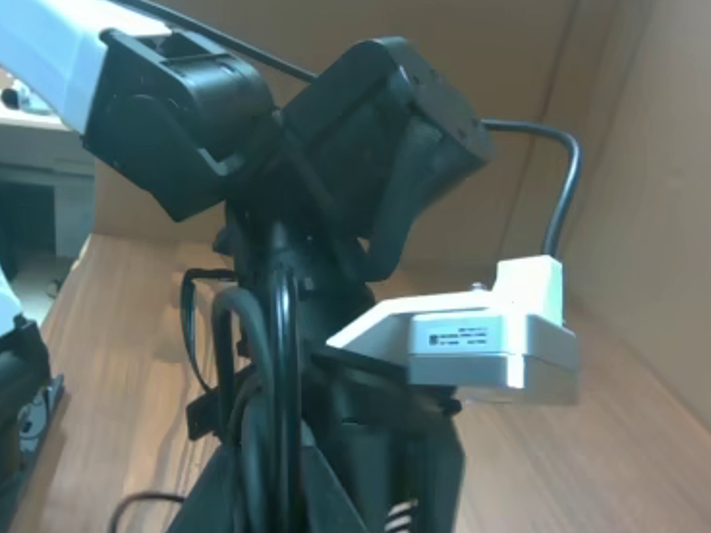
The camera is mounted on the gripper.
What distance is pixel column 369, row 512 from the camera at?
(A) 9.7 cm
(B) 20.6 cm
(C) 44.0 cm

(B)

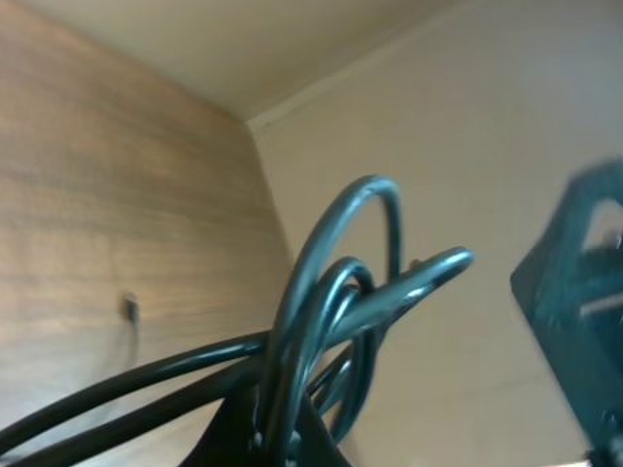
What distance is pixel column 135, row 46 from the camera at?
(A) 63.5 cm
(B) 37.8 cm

(A)

